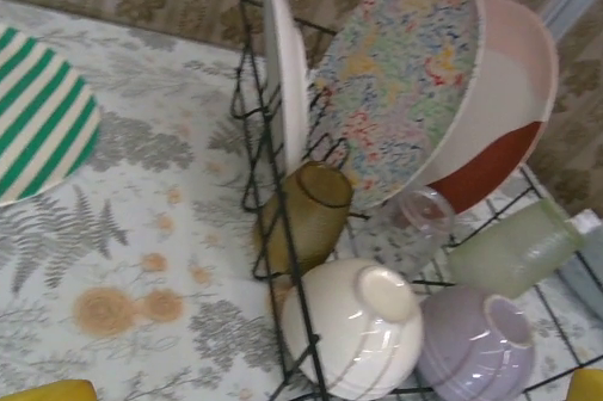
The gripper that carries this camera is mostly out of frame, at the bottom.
the striped plate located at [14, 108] forward distance from tips along the approach axis: 13 inches
left or right from the jaws to the striped plate: left
end effector tip to the lilac bowl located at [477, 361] distance: 12 inches
the amber-brown cup forward offset from the gripper tips along the approach axis: 10 inches
